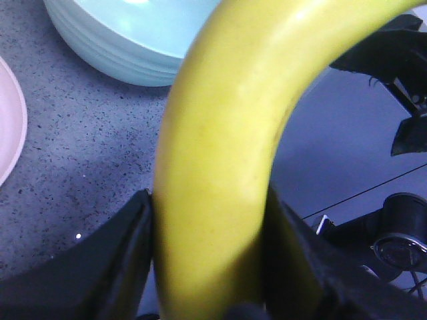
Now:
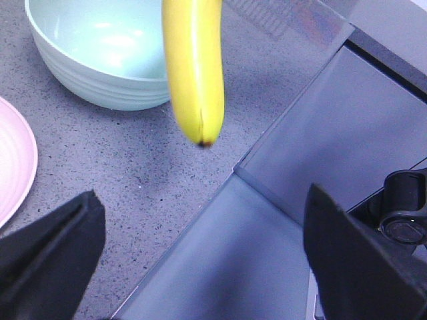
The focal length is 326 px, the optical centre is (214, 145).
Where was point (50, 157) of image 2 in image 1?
[39, 126]
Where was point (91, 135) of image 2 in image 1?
[89, 106]
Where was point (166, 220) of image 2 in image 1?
hidden
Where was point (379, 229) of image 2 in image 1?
[372, 247]
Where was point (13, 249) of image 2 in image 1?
on the gripper
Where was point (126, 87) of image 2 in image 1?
[146, 60]
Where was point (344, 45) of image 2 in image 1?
hidden
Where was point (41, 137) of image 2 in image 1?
[30, 101]
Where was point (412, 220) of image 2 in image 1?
[409, 244]
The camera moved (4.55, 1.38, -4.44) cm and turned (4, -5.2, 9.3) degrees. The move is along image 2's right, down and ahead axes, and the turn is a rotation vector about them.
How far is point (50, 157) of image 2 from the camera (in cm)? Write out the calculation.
Match in image 1: (39, 126)
Lens distortion: small
Corrected for the turn = (39, 126) rotated by (-4, 5.2, -9.3) degrees = (76, 174)
Shift in x = 76 - 50 = 26 px
Pixels from centre = 76 - 214 = -138 px
Depth = (focal length × move right - pixels from centre × move ahead) / shift = (326 × 4.55 - (-138) × (-4.44)) / 26 = (1483.3 - 612.72) / 26 = 870.58 / 26 = 33.5 cm
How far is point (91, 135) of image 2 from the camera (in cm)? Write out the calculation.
Match in image 1: (89, 106)
Lens distortion: small
Corrected for the turn = (89, 106) rotated by (-4, 5.2, -9.3) degrees = (120, 147)
Shift in x = 120 - 91 = 29 px
Pixels from centre = 120 - 214 = -94 px
Depth = (focal length × move right - pixels from centre × move ahead) / shift = (326 × 4.55 - (-94) × (-4.44)) / 29 = (1483.3 - 417.36) / 29 = 1065.94 / 29 = 36.8 cm
